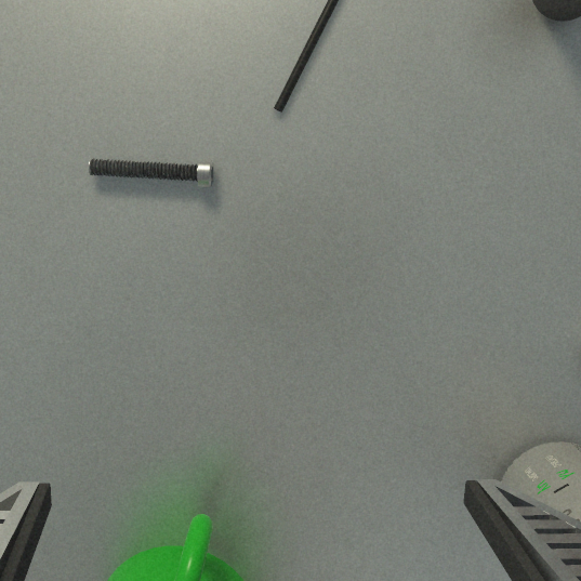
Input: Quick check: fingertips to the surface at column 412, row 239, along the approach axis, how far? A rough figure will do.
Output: 8 inches ahead.
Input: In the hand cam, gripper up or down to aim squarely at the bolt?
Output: Go up to aim at the bolt.
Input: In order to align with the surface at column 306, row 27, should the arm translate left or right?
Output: I'm going with right.
